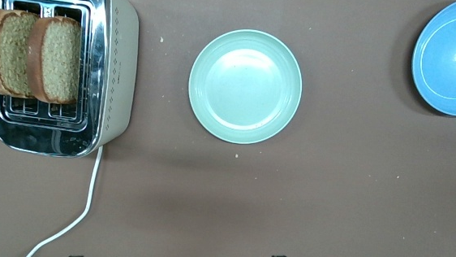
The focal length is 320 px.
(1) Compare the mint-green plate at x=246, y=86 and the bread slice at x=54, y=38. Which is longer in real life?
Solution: The mint-green plate.
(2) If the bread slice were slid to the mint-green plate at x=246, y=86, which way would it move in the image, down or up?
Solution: Down.
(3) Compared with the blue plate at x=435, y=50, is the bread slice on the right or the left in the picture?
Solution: Left.
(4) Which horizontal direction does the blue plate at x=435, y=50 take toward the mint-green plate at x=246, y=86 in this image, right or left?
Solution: Left.
